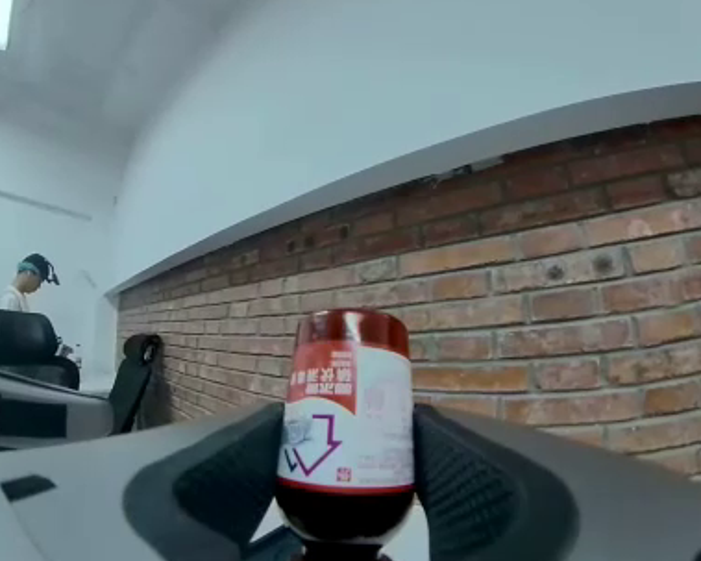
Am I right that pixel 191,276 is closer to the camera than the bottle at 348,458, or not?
no

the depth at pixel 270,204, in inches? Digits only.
26.7

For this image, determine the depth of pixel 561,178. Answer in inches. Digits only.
17.1

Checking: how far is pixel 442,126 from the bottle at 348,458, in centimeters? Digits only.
50.8

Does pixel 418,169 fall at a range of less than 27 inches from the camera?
yes

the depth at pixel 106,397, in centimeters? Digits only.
131.8

